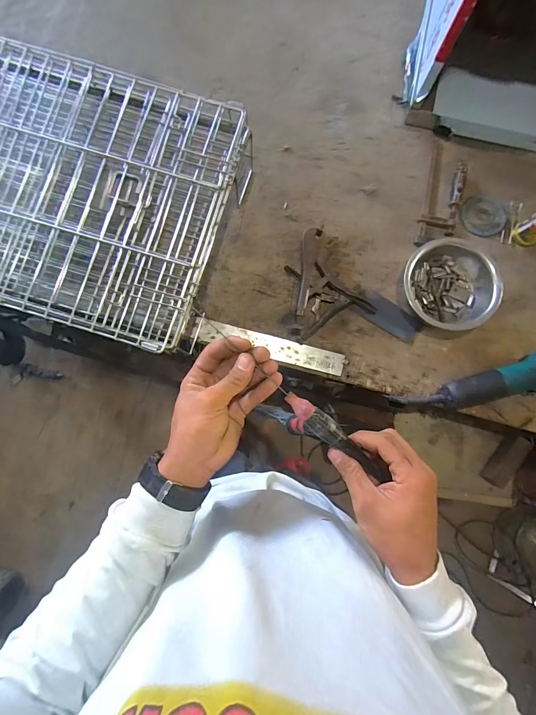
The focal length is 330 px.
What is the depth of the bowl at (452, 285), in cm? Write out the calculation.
Edges: (402, 285), (502, 285)
True size: about 20.5 cm
Size in the image = 502 - 402 = 100 px
Distance = focal length * true size / size in the image = 330 * 20.5 / 100 = 67.7 cm
